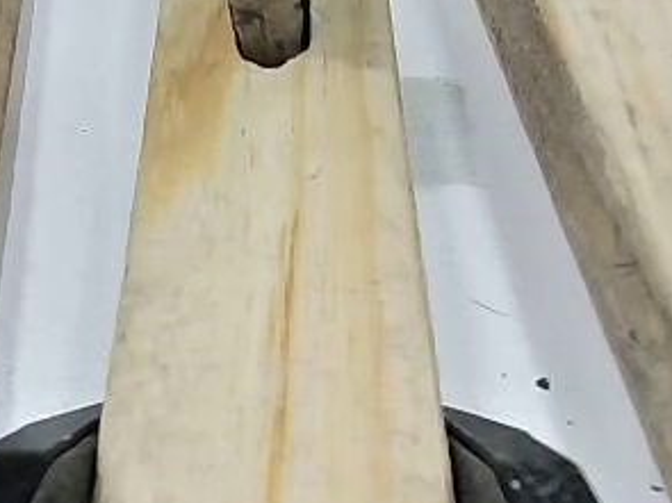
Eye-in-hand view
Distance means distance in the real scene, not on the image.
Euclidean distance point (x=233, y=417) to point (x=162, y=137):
4.6 cm.
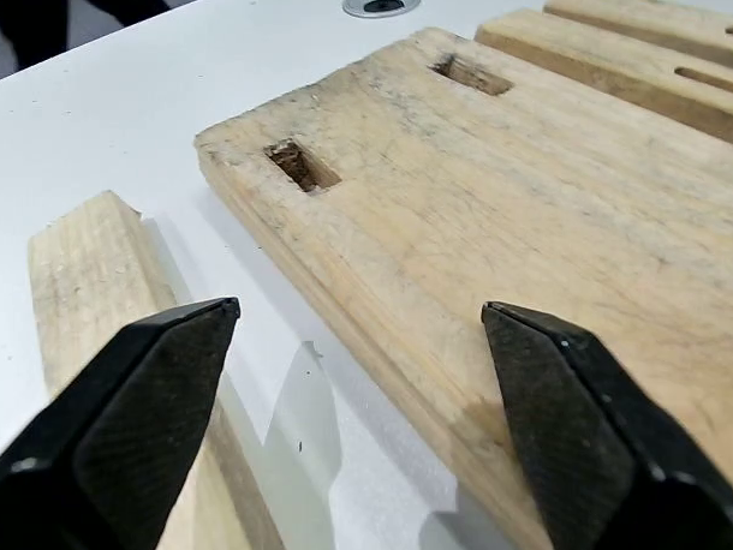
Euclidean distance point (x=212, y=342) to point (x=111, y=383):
2.5 cm.
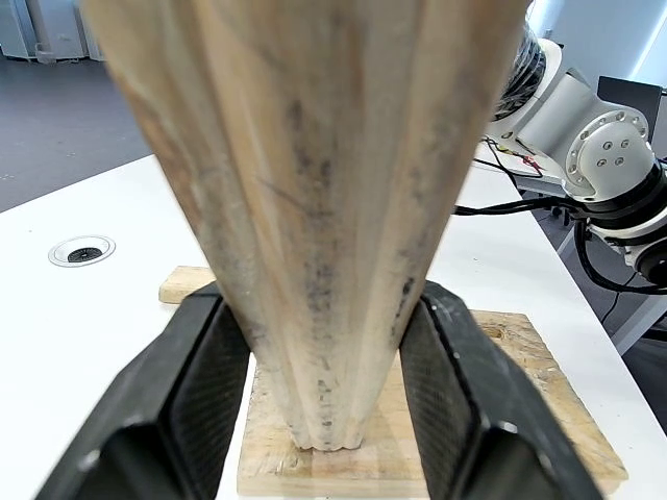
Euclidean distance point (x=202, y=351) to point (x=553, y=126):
25.9 cm.
